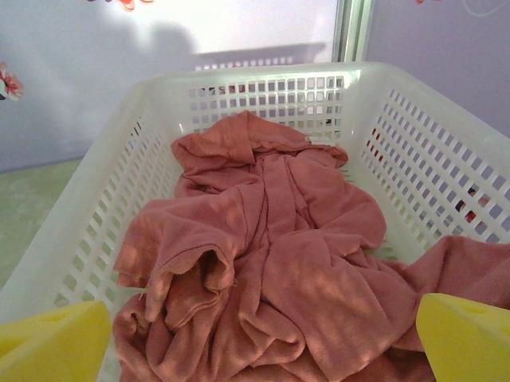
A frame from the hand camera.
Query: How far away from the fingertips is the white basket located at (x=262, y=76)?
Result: ~27.6 centimetres
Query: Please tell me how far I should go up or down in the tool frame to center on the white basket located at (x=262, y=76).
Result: 4.6 centimetres up
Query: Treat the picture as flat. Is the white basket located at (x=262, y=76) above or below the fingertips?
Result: above
